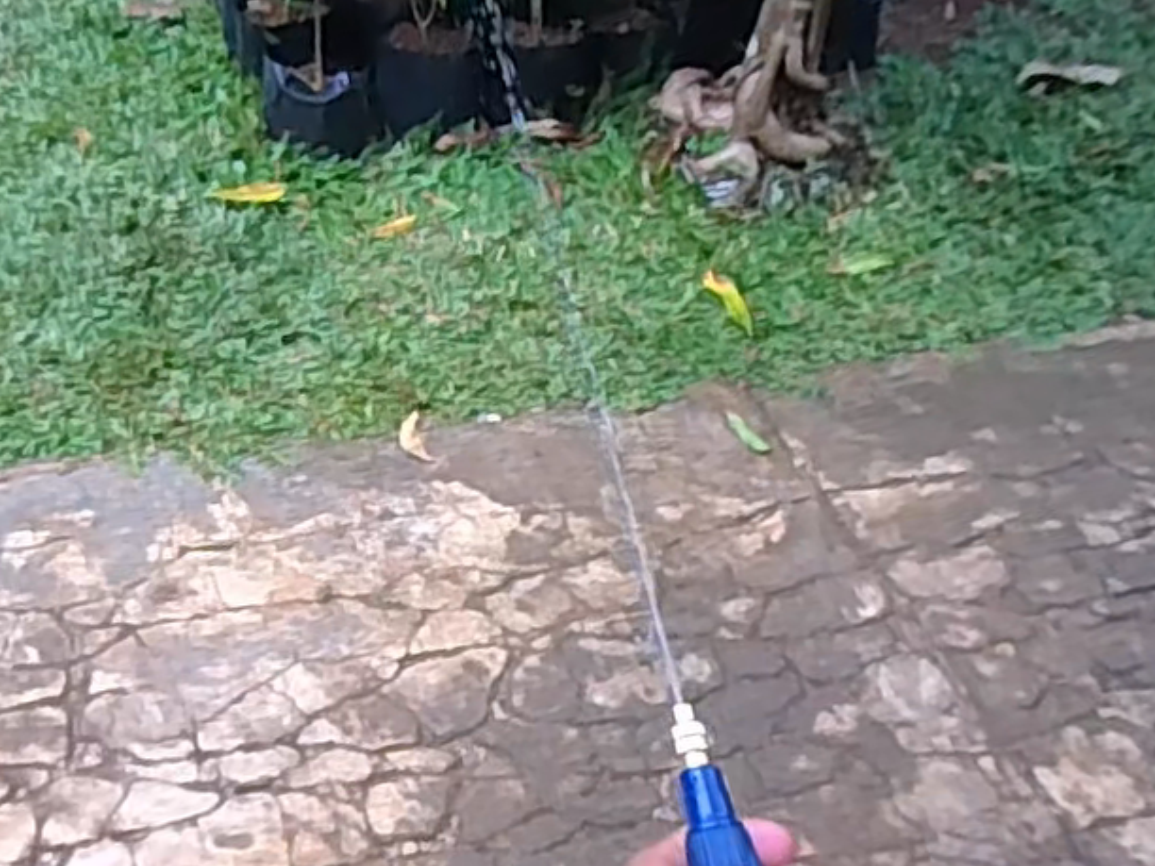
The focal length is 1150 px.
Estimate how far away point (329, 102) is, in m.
1.704
